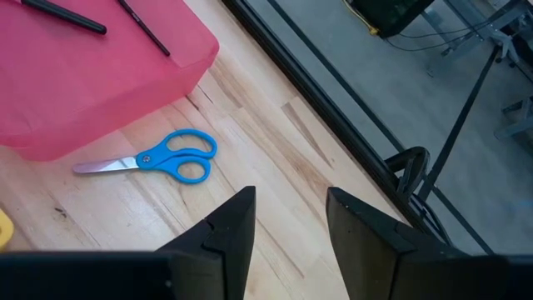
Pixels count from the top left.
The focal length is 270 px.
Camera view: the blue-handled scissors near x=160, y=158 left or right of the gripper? Easy: left.
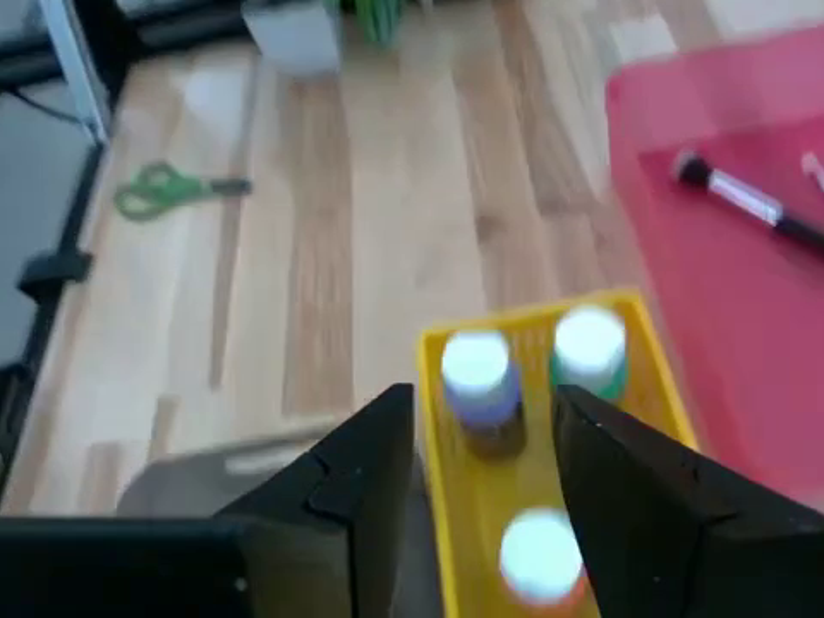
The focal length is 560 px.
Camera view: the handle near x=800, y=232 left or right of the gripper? Easy: right.
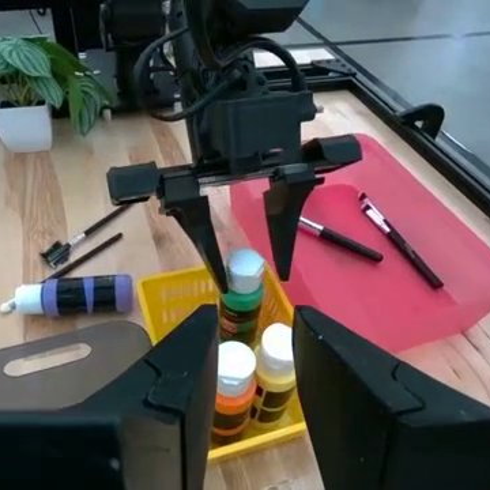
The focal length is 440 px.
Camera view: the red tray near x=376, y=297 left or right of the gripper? Easy: right.
